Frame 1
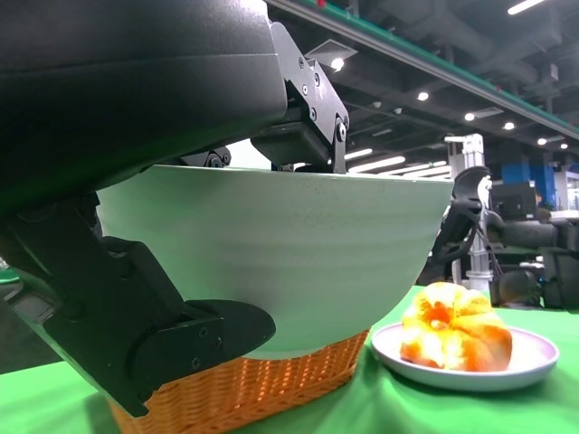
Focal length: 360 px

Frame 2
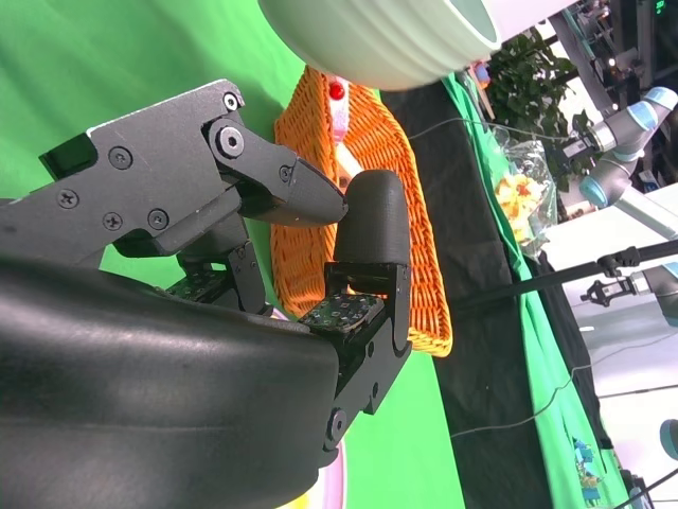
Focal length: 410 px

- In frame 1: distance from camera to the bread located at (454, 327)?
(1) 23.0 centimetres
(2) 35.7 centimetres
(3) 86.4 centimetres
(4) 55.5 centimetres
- 2
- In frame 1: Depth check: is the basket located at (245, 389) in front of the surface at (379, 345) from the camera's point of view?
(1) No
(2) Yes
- 2
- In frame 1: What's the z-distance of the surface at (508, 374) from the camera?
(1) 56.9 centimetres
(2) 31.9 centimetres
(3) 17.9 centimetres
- 2
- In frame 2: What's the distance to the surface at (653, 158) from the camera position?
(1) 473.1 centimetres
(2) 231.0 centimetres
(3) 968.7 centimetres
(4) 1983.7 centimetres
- 1
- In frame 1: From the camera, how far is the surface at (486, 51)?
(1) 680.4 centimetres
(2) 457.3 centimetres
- 2
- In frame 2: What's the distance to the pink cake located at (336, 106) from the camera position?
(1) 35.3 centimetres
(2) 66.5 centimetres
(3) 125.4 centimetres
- 1
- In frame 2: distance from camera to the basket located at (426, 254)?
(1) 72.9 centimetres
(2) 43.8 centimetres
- 2
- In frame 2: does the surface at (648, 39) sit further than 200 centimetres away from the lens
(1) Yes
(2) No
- 1
